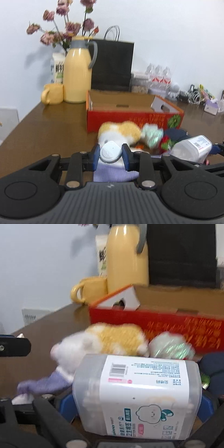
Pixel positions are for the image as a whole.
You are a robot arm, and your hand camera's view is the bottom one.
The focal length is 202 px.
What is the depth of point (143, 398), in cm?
10.7
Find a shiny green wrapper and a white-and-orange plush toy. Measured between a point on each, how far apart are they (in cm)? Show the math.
Shiny green wrapper: pixel (170, 347), depth ≈ 26.2 cm
White-and-orange plush toy: pixel (104, 343), depth ≈ 28.0 cm
Gap across the image ≈ 9.0 cm
Depth gap = 28.0 - 26.2 = 1.8 cm
Distance = sqrt(gap across the image^2 + depth gap^2) = sqrt(9.0^2 + 1.8^2) = 9.2 cm
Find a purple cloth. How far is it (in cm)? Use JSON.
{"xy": [41, 384], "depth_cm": 23.7}
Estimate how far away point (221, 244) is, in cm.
66.1
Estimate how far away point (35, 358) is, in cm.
34.2
